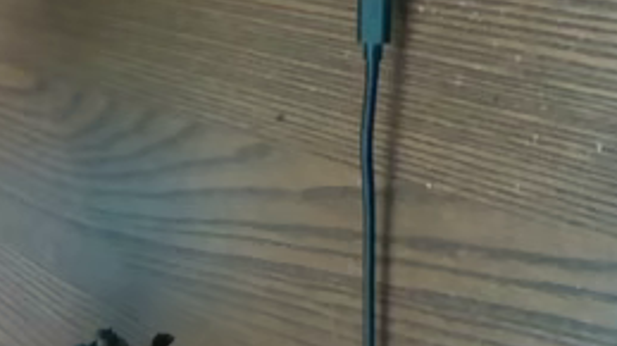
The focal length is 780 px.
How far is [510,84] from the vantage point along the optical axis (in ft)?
0.825

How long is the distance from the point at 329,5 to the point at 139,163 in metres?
0.154

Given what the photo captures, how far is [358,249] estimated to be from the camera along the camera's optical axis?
1.033 ft

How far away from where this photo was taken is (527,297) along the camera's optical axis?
26.6 centimetres

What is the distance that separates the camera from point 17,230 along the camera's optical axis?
0.507 meters

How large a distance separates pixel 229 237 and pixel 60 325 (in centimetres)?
17.9

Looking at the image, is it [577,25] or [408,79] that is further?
[408,79]

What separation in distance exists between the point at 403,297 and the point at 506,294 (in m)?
0.046

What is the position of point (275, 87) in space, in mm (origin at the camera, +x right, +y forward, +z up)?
(-13, 327, 36)

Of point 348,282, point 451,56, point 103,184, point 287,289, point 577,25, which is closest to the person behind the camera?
point 577,25

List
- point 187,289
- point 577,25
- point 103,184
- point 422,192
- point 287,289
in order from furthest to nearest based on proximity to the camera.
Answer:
point 103,184 > point 187,289 > point 287,289 > point 422,192 > point 577,25

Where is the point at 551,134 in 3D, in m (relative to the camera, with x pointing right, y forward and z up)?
(0.079, 0.246, 0.012)

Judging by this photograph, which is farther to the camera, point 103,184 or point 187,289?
point 103,184

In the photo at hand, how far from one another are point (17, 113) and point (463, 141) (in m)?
0.308

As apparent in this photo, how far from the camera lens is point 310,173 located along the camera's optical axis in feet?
1.061

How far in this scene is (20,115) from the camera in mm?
476

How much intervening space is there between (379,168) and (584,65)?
93 mm

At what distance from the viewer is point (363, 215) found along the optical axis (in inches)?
12.06

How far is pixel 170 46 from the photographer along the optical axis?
14.48 inches

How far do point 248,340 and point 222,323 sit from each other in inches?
0.70

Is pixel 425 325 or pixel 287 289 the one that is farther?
pixel 287 289

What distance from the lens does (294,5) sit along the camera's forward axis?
1.015 feet

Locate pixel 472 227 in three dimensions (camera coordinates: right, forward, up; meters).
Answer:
(0.059, 0.275, -0.019)
